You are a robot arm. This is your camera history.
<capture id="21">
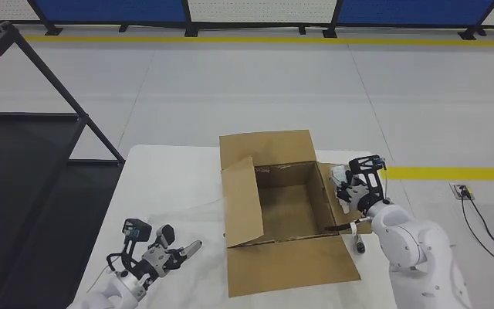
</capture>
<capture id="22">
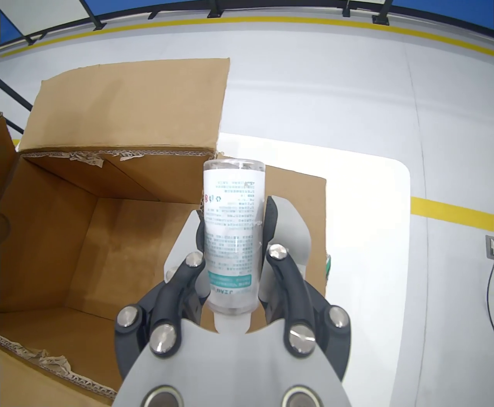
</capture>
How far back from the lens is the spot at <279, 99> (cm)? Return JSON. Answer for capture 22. {"result_cm": 121.6}
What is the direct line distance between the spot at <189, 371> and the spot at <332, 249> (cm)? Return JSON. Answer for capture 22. {"result_cm": 28.8}
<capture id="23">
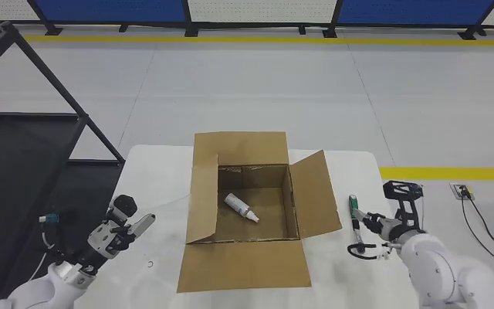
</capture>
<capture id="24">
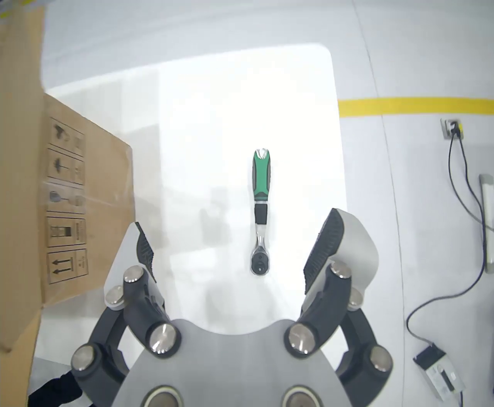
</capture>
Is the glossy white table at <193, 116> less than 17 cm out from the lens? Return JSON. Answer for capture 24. {"result": false}
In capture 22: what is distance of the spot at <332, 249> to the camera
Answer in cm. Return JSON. {"result_cm": 29.1}
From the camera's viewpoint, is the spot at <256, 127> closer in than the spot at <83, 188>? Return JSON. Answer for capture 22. {"result": false}
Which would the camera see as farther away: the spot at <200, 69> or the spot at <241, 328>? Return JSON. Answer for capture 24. {"result": "spot at <200, 69>"}
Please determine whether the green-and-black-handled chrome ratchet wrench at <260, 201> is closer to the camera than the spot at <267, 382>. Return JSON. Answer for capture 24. {"result": false}
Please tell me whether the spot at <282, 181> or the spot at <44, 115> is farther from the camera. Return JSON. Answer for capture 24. {"result": "spot at <282, 181>"}
